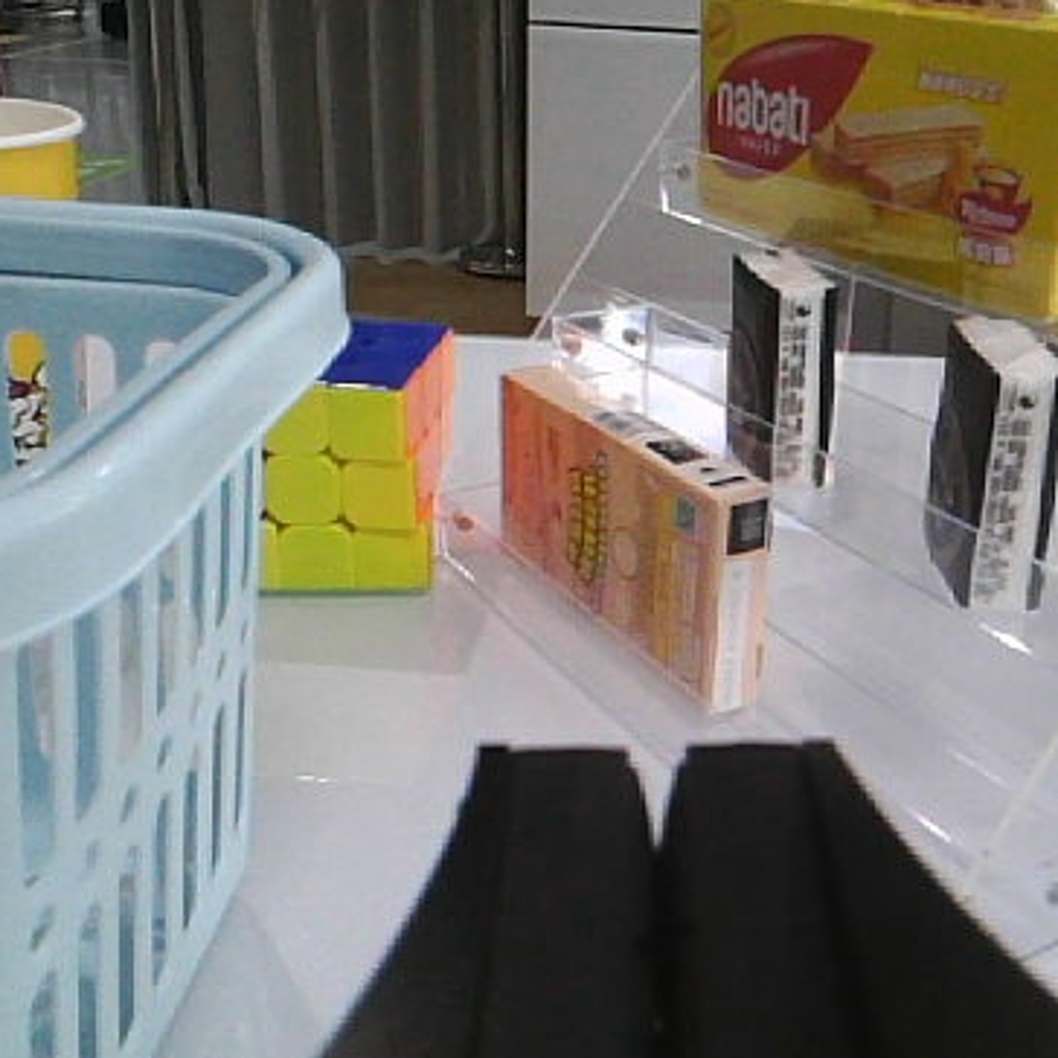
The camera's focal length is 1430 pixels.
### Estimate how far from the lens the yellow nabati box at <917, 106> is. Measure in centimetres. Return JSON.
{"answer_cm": 48.1}

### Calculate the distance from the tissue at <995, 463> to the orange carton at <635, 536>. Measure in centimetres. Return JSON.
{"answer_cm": 14.9}

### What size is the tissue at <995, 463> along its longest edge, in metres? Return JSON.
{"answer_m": 0.083}

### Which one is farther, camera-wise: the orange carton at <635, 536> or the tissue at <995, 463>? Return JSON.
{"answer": "orange carton"}

